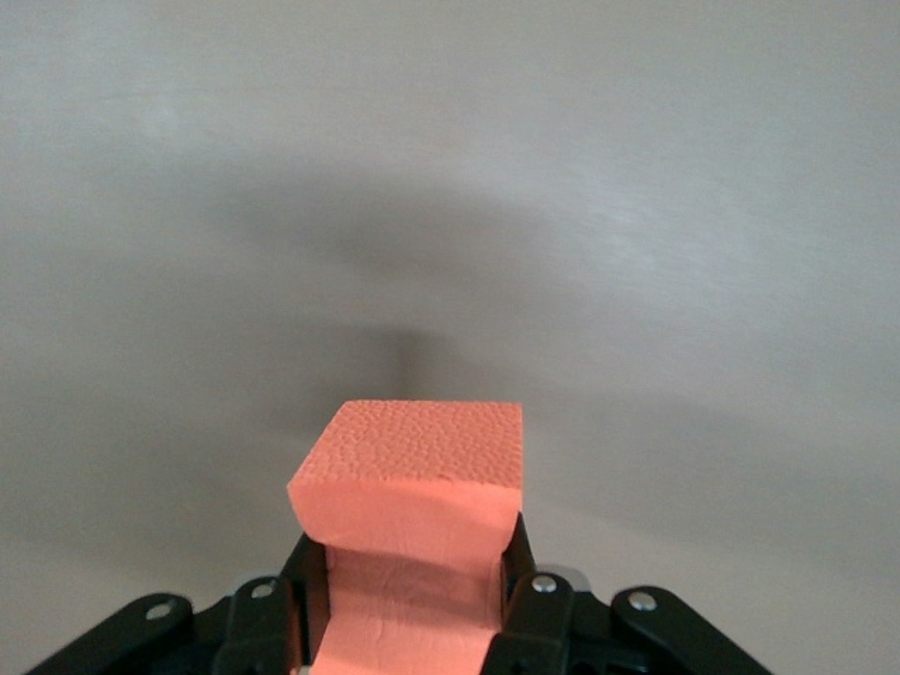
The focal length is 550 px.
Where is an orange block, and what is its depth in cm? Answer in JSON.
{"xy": [408, 488], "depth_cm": 12.8}
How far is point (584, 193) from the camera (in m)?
0.267
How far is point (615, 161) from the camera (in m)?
0.262
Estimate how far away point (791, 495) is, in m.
0.284
